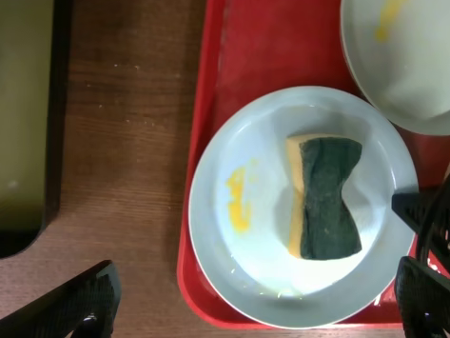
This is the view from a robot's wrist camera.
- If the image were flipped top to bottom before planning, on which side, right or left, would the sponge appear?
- Right.
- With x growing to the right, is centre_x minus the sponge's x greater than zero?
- No.
